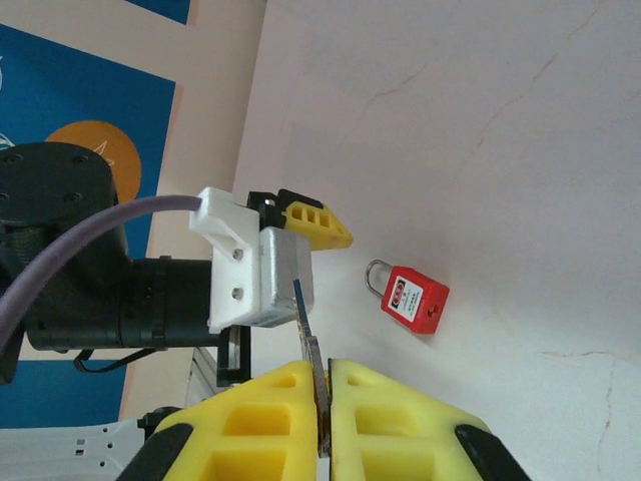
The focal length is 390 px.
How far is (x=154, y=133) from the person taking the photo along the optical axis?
721mm

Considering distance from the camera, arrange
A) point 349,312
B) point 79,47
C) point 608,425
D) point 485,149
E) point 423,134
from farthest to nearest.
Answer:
point 79,47 > point 349,312 > point 423,134 > point 485,149 > point 608,425

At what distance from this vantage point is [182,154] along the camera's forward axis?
2.456 ft

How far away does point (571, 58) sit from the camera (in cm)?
23.8

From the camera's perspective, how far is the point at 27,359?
0.67m

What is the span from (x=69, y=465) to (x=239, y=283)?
37.6 cm

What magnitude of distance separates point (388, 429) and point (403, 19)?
0.41 meters

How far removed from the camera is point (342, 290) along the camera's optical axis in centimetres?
40.6

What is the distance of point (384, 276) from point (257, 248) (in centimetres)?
19.1

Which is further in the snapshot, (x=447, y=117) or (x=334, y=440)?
(x=447, y=117)

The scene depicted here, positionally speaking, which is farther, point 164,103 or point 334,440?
point 164,103

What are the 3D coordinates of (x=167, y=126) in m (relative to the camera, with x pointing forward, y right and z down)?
(0.730, -0.281, -0.212)

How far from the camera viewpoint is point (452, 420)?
6.5 cm

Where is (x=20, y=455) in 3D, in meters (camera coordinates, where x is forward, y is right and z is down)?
(0.387, -0.295, 0.213)

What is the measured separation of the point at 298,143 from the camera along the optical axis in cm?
54.1

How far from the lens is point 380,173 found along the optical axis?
0.38 m

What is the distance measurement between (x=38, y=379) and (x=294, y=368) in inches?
31.22
